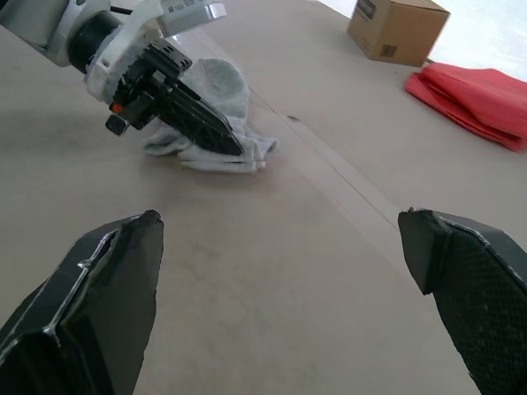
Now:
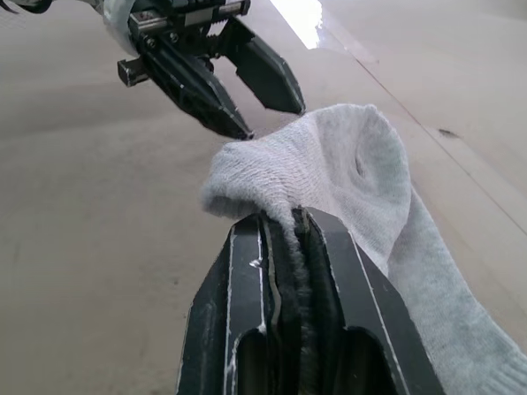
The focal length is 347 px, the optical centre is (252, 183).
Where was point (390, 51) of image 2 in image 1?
[251, 64]
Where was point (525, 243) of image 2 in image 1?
[335, 173]
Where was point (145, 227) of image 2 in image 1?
[90, 179]
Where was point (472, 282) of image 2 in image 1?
[308, 193]
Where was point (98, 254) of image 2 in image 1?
[56, 199]
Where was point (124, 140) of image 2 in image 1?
[52, 123]
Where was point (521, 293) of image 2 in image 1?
[332, 196]
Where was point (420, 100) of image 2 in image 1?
[273, 96]
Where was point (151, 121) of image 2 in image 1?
[72, 108]
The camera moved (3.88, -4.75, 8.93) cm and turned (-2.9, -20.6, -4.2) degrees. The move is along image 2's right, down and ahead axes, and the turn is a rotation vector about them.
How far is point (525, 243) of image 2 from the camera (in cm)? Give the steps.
In image 1: (335, 173)
Lens distortion: too large to triangulate
Depth ~ 18.5 cm
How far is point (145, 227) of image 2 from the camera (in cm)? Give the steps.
In image 1: (90, 179)
Lens distortion: small
With the camera's turn undone = (90, 179) rotated by (2.9, 20.6, 4.2) degrees = (226, 156)
Shift in x = 226 - 145 = 81 px
Pixels from centre = 226 - 252 = -26 px
Depth = (focal length * move right - pixels from centre * move ahead) / shift = (347 * 3.88 - (-26) * 8.93) / 81 = (1346.36 - (-232.18)) / 81 = 1578.54 / 81 = 19.5 cm
